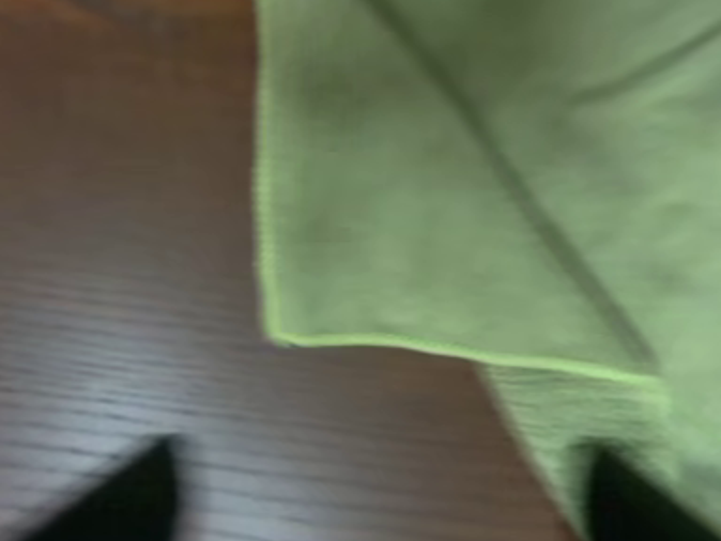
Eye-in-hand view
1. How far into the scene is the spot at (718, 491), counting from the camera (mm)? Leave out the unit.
234
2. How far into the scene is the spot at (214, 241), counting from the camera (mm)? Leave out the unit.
200
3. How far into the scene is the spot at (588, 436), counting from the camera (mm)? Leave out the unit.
225
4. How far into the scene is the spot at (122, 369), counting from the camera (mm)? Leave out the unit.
203
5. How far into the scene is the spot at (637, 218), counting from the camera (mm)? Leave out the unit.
216
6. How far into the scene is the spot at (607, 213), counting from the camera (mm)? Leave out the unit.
214
